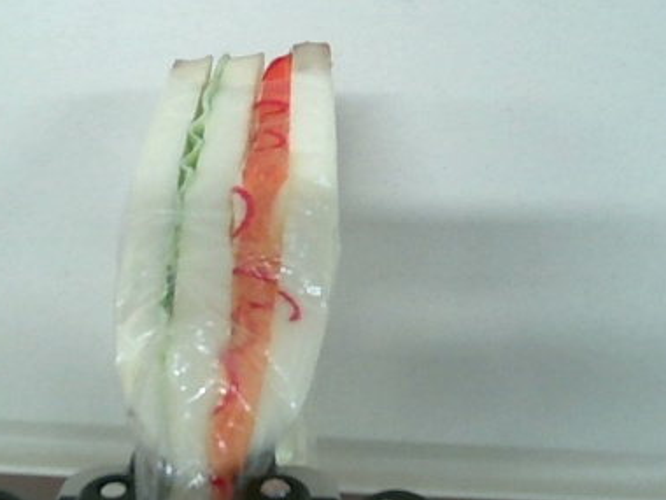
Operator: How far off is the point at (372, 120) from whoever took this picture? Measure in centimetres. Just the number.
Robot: 26.5
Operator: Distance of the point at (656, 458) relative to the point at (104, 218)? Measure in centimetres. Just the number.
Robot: 25.4
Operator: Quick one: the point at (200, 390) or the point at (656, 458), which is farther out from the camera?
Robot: point at (656, 458)
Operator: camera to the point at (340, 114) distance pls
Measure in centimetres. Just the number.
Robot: 26.4
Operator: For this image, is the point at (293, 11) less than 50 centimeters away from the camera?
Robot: Yes
